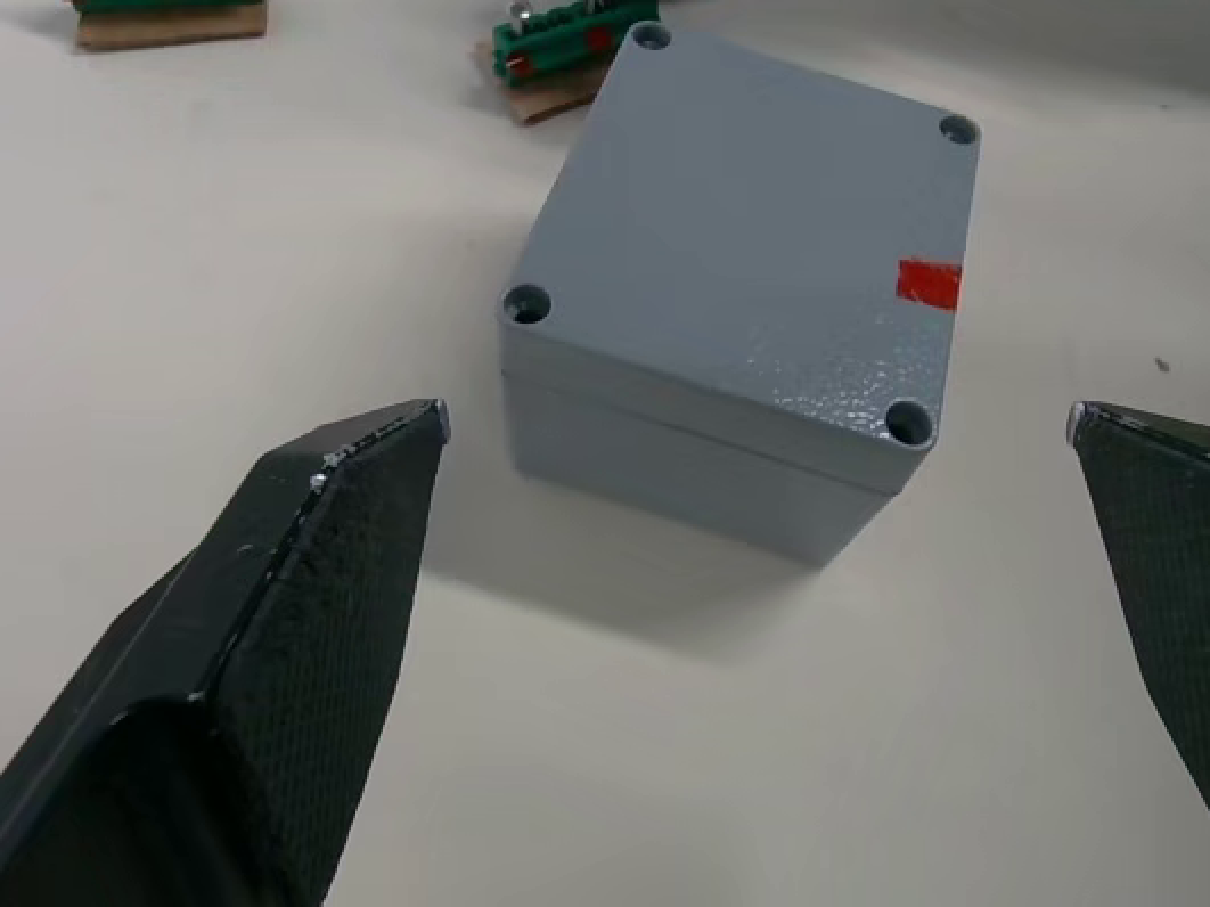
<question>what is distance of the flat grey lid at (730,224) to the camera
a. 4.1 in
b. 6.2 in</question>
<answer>b</answer>
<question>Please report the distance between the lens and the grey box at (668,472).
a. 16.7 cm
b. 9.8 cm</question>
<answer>a</answer>
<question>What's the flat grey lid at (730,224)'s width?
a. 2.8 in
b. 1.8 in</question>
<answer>a</answer>
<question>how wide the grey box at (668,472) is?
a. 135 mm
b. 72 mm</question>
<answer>b</answer>
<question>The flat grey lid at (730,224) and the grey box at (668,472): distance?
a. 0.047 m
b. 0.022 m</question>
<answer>a</answer>
